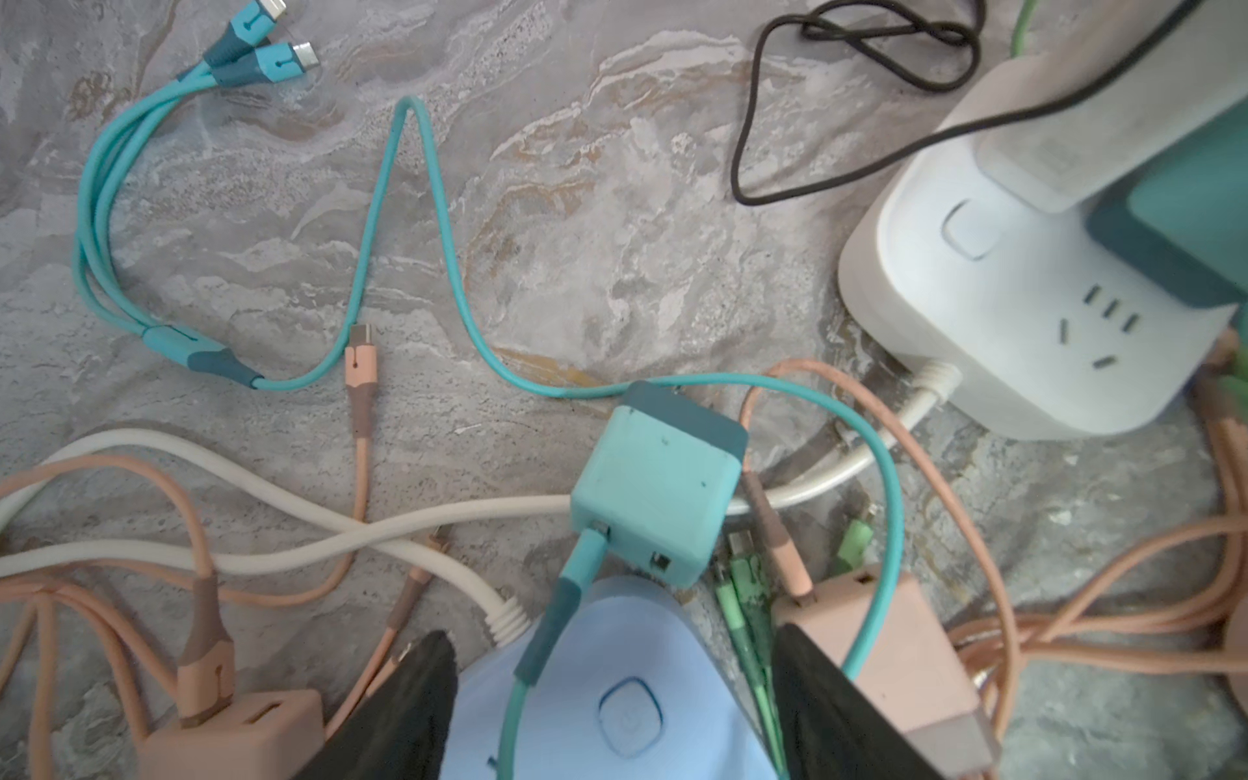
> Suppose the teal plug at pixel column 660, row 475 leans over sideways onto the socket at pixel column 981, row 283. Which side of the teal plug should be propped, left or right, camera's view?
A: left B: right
B
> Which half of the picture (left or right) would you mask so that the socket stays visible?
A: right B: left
B
